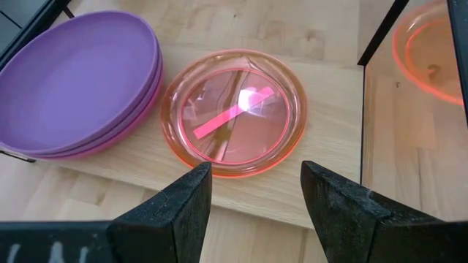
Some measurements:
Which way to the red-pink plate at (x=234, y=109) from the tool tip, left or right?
Left
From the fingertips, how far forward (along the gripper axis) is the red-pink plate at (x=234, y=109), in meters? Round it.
0.16 meters
